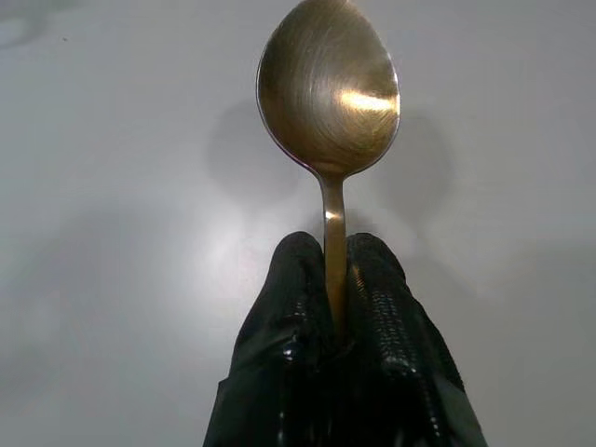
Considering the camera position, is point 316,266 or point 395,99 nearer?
point 316,266

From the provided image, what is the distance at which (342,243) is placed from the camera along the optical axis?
93 mm

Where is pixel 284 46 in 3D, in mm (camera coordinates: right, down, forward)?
(-5, -52, 111)

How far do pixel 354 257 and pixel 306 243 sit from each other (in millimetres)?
14

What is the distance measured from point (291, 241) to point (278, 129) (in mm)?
38

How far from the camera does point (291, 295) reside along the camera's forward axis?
0.228 feet

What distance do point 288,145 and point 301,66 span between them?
0.03 meters

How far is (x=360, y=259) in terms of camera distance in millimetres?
82

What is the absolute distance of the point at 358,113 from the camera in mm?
121

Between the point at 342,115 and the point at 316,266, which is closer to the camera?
the point at 316,266

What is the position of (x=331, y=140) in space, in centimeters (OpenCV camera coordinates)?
(1.0, -2.6, 12.0)

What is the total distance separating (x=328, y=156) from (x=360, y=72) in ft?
0.10

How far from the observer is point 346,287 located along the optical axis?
7.9 cm

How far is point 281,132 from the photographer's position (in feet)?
0.37

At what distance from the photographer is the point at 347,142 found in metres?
0.12

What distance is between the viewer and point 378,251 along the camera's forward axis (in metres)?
0.09
